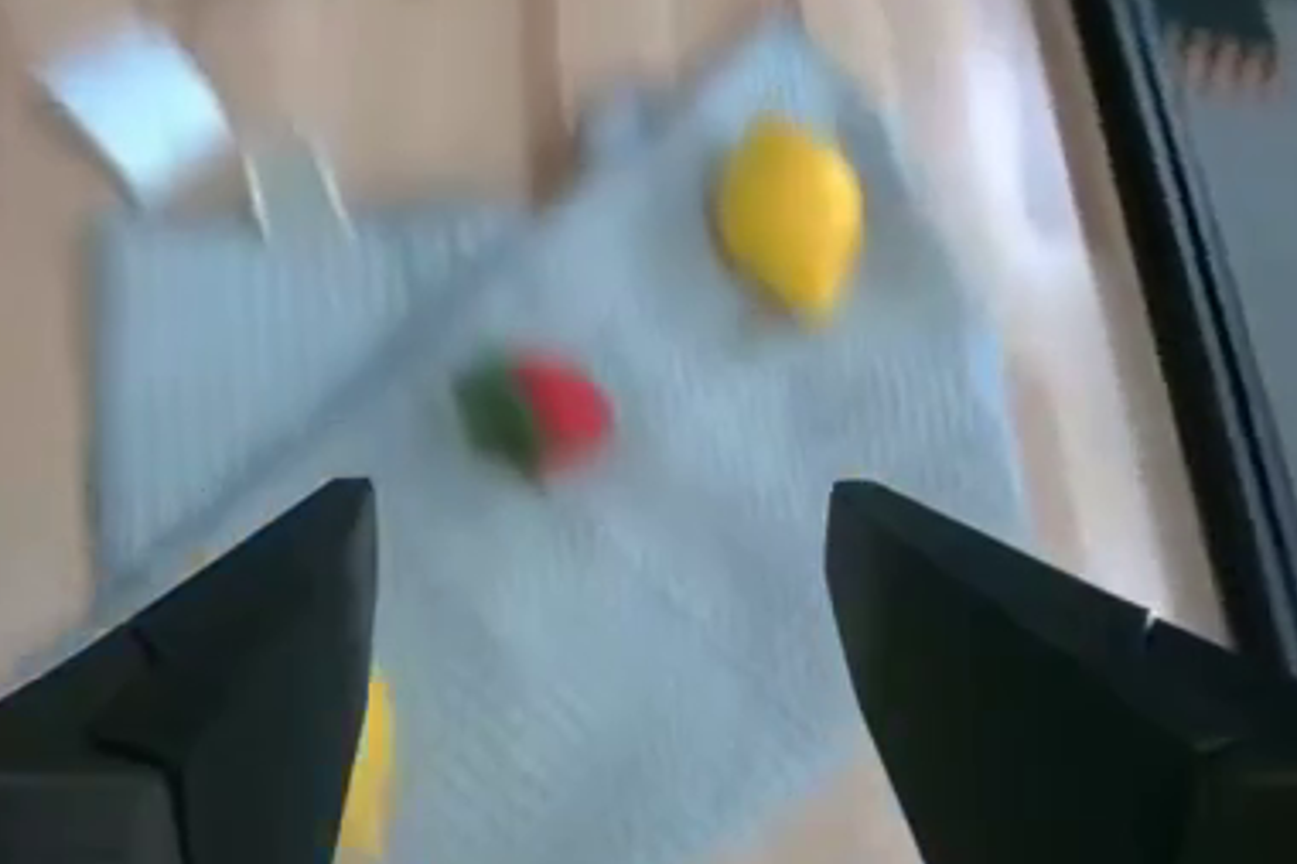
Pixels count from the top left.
The yellow toy lemon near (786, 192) narrower than 0.89 inches?
No.
Where the yellow toy lemon is the reference, is the red toy strawberry near (527, 397) right or left of it in the photo?
Left.
Estimate the width of the red toy strawberry near (527, 397): is it above 0.7 inches?
Yes.
Vertically in the frame, which direction is the red toy strawberry near (527, 397) from the yellow toy lemon: down or up?
Down.
